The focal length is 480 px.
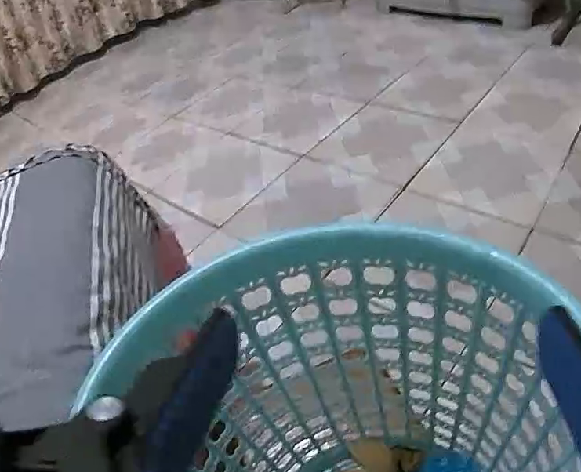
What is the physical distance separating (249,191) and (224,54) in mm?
1036

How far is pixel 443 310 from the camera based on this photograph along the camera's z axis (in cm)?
25.5

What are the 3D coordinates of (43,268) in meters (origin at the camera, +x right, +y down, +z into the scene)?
(-0.185, 0.028, 0.326)

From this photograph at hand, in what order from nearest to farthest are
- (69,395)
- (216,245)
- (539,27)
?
(69,395)
(216,245)
(539,27)

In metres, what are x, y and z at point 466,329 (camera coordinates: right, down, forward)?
(0.097, 0.055, 0.256)

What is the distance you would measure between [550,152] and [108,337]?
1070 mm

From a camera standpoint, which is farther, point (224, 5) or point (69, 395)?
point (224, 5)

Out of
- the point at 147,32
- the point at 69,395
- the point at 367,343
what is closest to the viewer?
the point at 69,395

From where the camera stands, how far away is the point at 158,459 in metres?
0.07

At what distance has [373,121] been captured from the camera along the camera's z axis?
1.29 m

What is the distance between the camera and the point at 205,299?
9.99 inches

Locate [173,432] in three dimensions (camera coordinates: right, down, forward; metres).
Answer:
(-0.021, 0.034, 0.077)

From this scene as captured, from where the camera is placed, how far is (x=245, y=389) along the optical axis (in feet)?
0.96

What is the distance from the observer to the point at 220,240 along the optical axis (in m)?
1.07

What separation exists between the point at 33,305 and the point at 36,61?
2426 mm

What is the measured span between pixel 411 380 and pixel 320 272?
4.42 inches

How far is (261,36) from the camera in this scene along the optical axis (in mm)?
2041

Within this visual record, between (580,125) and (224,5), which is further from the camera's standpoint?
(224,5)

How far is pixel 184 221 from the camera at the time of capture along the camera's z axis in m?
1.15

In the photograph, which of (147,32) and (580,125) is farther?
(147,32)

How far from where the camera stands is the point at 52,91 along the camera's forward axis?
219.7 cm

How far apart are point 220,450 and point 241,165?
40.96 inches

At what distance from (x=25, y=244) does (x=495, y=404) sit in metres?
0.36
